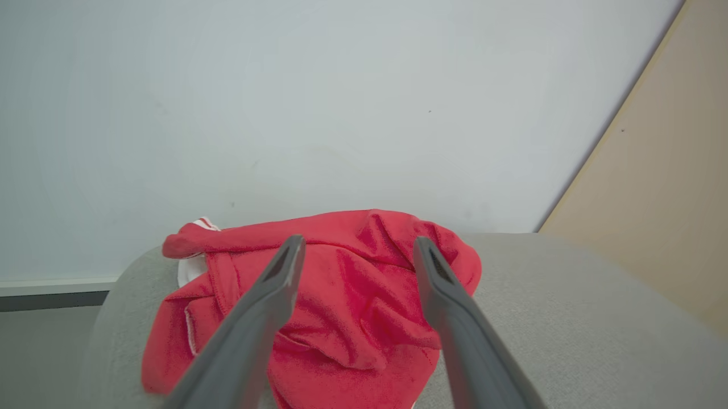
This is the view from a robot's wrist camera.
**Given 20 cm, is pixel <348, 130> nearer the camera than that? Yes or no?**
no

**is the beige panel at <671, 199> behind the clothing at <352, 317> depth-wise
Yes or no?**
yes

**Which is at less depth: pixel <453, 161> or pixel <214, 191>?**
pixel <214, 191>

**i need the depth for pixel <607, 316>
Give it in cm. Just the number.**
35

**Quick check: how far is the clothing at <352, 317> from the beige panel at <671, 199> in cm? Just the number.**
90

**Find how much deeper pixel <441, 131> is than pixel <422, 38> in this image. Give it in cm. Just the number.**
14

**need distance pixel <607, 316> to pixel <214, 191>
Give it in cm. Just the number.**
66

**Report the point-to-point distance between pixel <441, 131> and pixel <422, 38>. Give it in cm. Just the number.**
21

